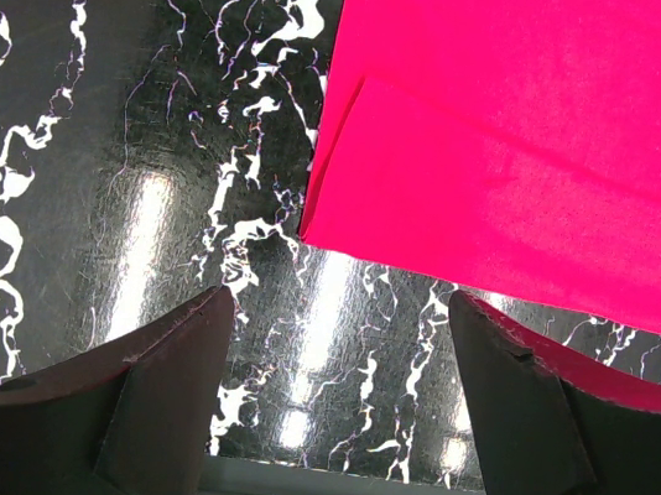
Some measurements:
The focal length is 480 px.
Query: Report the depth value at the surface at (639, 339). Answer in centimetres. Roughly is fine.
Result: Roughly 37 cm
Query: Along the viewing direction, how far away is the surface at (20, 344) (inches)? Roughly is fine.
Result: Roughly 11 in
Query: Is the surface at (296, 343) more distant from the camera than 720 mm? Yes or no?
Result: No
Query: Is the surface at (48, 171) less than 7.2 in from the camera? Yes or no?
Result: No
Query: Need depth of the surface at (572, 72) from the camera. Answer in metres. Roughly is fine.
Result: Roughly 0.33 m
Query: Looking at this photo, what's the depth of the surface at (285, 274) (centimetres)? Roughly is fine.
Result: Roughly 32 cm
